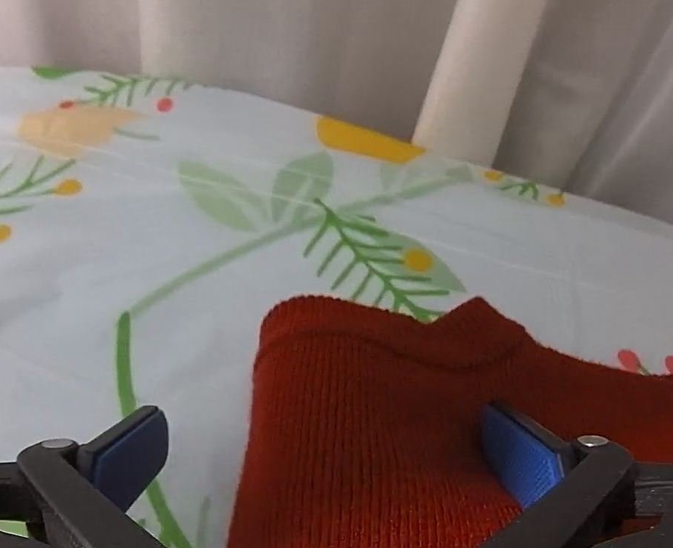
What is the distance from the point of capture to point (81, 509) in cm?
7.3

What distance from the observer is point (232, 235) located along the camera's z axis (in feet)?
0.775

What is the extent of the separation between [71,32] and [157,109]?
11.2cm

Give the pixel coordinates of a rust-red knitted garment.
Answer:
[365,427]

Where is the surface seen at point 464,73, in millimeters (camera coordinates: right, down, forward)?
(69, -107, 280)

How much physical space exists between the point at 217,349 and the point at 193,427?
0.033 m

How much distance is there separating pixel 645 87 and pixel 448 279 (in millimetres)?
194

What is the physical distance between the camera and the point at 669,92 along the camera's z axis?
28.9 centimetres

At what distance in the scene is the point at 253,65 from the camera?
1.050 ft

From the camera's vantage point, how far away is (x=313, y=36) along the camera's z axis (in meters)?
0.303

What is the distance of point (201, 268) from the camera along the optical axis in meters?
0.222

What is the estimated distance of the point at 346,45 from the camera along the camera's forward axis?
11.98 inches

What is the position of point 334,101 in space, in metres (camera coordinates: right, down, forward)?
(-0.001, -0.104, 0.327)

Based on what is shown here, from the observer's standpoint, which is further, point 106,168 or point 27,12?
point 27,12

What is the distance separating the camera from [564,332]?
0.725 feet

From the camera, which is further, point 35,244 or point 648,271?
point 648,271

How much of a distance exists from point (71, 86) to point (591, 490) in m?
0.342

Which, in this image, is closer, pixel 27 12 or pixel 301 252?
pixel 301 252
